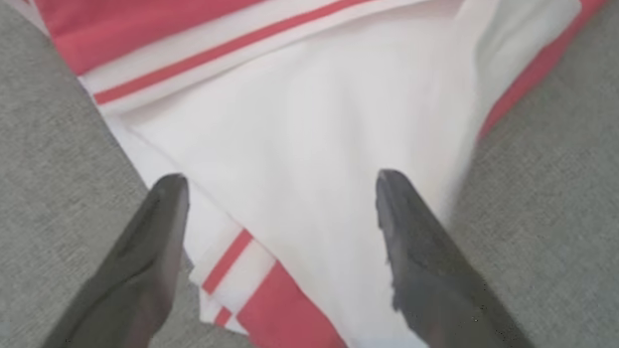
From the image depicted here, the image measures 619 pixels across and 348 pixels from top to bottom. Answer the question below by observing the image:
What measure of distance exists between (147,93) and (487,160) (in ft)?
0.381

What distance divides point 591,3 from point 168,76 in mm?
159

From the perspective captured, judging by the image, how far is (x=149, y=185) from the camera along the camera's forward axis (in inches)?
5.89

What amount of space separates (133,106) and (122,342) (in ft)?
0.302

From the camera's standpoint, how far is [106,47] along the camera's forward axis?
0.138 m

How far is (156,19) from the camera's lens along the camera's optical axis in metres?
0.144

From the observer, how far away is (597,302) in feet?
0.560

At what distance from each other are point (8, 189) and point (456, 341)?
138 millimetres

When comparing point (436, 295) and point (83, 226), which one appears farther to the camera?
point (83, 226)

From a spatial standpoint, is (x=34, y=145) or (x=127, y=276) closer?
(x=127, y=276)

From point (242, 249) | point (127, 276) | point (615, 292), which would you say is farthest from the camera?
point (615, 292)

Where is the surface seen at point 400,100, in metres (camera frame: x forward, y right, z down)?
(0.155, 0.029, -0.023)

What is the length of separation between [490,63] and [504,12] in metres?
0.018

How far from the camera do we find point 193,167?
0.147m

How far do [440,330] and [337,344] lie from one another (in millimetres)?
70

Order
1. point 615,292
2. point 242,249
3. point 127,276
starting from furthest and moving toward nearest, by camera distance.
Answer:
point 615,292, point 242,249, point 127,276

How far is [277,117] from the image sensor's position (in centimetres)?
15.2

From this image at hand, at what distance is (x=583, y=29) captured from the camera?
0.190 metres

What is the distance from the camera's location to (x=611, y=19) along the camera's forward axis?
0.193 metres

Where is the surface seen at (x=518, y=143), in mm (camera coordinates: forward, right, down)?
(175, 74, -11)

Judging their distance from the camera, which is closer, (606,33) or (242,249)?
(242,249)

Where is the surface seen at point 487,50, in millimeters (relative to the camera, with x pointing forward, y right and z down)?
(153, 56, -39)

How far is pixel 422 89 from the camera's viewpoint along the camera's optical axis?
0.513ft
